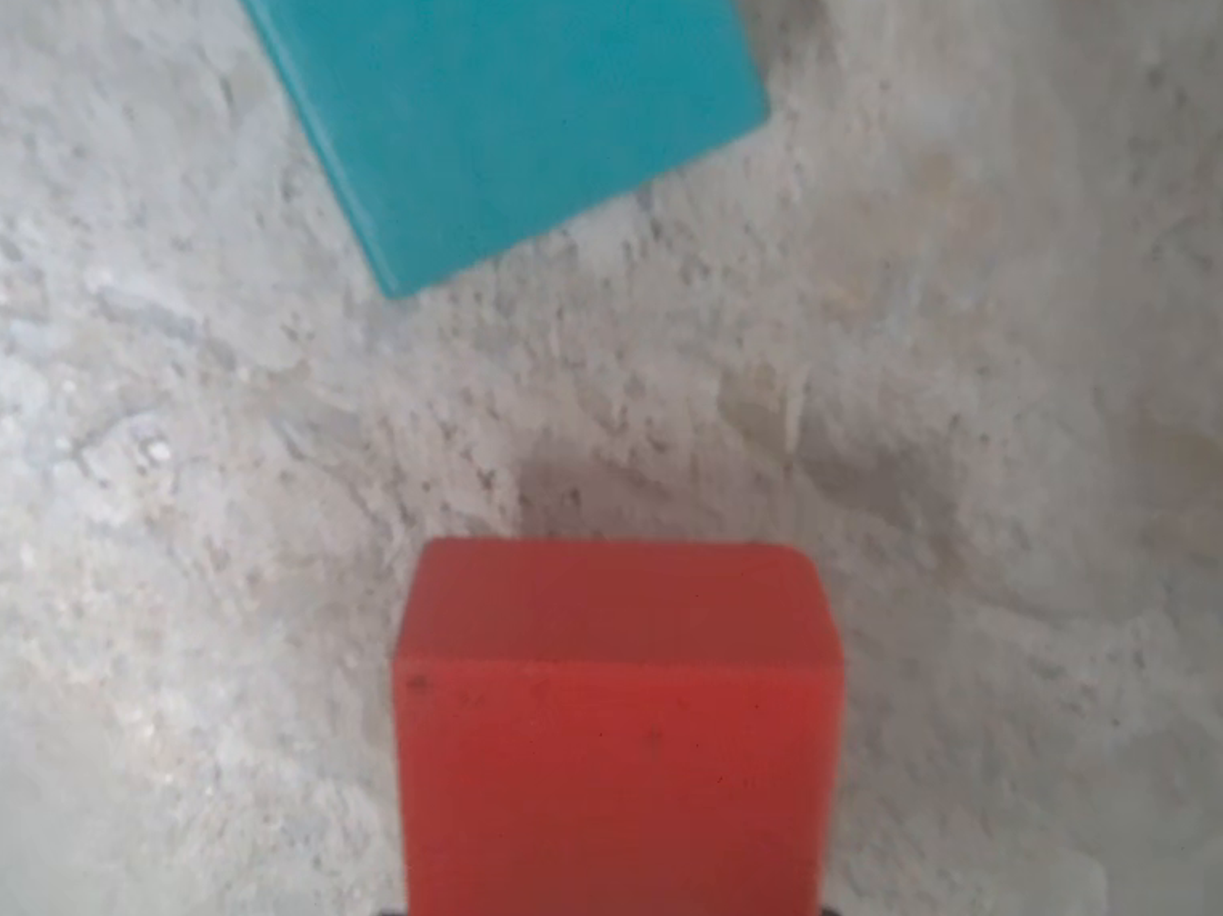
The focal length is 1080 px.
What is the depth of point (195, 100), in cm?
8.7
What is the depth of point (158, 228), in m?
0.089
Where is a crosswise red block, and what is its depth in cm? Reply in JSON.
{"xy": [612, 677], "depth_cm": 7.3}
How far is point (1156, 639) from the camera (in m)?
0.109
